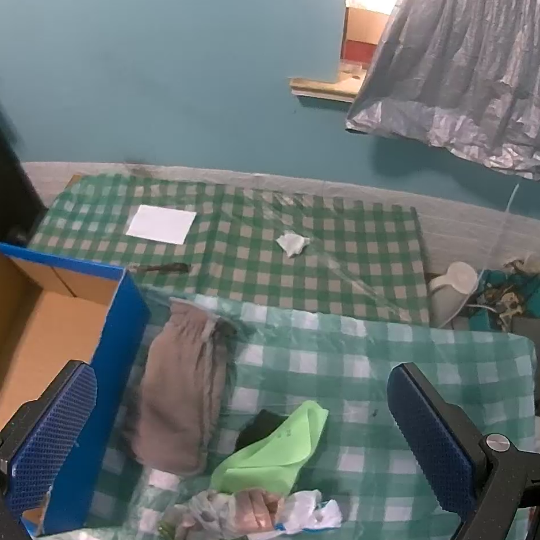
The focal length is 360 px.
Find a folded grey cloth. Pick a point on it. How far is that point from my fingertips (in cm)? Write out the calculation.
Where the fingertips would meet: at (244, 364), depth ≈ 12.9 cm
Folded grey cloth: at (179, 395), depth ≈ 37.3 cm
Forward = object depth − fingertip depth = 37.3 − 12.9 = 24.4 cm
Right of the fingertips ≈ -7.0 cm
Down from the fingertips ≈ 10.7 cm
Total distance = √(forward² + right² + down²) = √(24.4² + (-7.0)² + 10.7²) = 27.5 cm
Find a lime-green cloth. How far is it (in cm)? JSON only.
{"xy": [279, 450], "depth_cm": 32.5}
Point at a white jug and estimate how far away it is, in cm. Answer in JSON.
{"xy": [452, 286], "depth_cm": 97.5}
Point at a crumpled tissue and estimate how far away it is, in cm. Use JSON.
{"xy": [292, 242], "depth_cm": 93.7}
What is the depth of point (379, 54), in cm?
56.9
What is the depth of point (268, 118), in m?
0.861
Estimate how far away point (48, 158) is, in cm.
112.3
